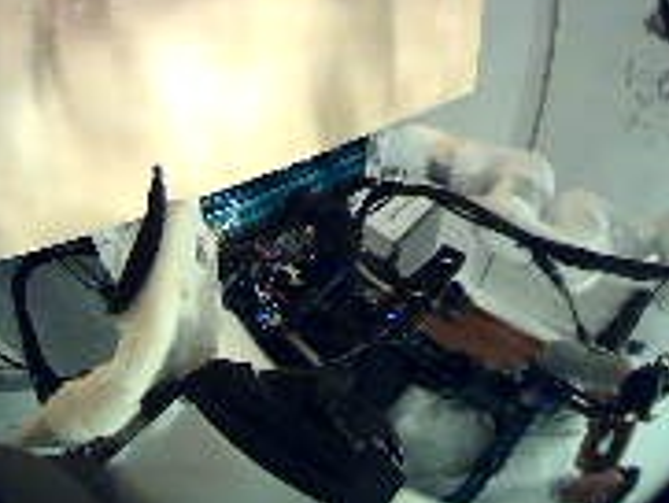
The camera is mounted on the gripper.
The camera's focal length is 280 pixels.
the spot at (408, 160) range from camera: 47.9 cm
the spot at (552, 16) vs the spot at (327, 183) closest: The spot at (327, 183)
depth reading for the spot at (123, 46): 14.5 cm
